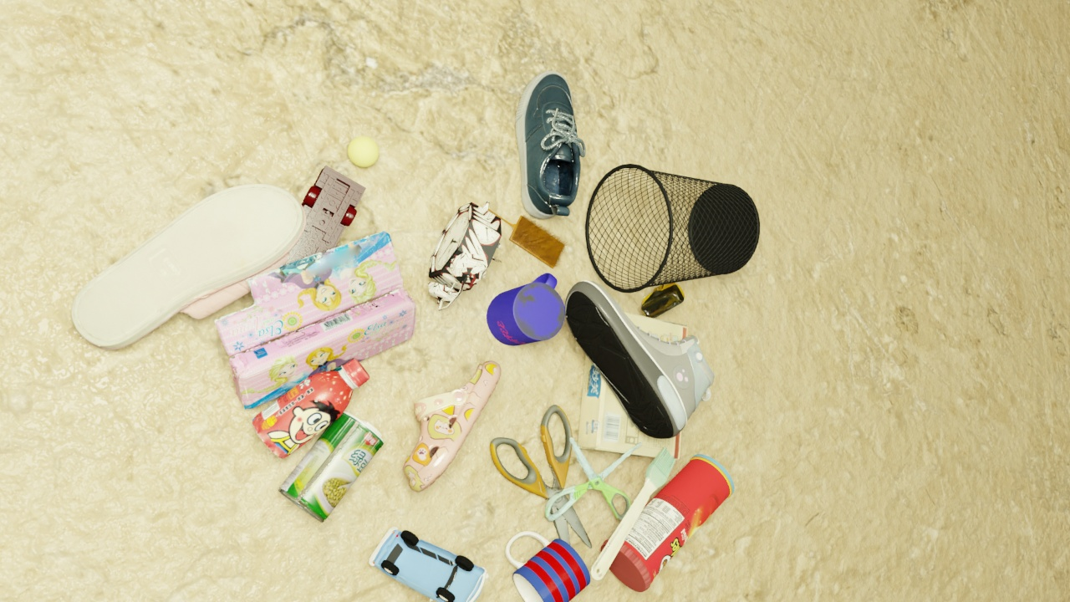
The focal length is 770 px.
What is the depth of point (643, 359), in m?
1.046
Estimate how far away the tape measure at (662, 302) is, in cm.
119.3
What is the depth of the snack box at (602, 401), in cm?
115.2
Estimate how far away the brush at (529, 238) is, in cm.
112.0
